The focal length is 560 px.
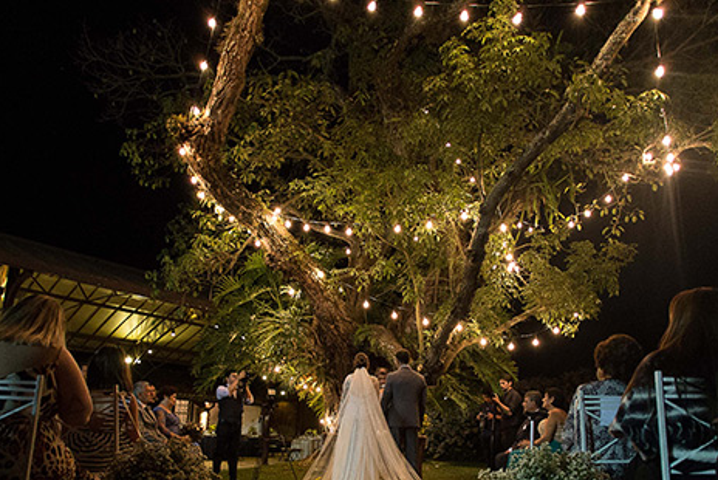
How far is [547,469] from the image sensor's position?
252 centimetres

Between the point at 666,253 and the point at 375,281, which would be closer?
the point at 375,281

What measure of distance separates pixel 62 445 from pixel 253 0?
18.0ft

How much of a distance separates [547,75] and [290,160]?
4.79 meters

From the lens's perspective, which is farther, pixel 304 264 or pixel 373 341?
pixel 373 341

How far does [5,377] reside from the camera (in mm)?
2586

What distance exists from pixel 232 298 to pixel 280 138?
3.44 meters

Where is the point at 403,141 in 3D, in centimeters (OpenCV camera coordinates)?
(68, -139, 876)

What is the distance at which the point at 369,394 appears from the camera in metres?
6.22

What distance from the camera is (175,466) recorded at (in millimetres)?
2451

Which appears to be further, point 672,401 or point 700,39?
point 700,39

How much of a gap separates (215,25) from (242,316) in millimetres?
5068

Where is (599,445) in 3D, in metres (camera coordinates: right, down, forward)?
(1.73, 1.47, 3.74)

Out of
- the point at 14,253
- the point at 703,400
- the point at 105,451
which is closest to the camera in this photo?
the point at 703,400

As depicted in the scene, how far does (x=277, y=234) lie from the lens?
25.7ft

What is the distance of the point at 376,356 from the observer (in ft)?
32.0

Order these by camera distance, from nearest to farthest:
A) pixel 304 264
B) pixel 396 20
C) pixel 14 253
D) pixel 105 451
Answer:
pixel 105 451 → pixel 304 264 → pixel 396 20 → pixel 14 253

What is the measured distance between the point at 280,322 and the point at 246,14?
4.59 metres

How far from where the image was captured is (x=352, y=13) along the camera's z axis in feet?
31.2

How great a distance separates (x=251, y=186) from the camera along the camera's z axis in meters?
10.2

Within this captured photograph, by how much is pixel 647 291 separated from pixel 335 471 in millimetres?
11938

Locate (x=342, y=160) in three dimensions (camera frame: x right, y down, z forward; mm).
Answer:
(-239, -1152, 9029)

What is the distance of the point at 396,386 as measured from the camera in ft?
22.6
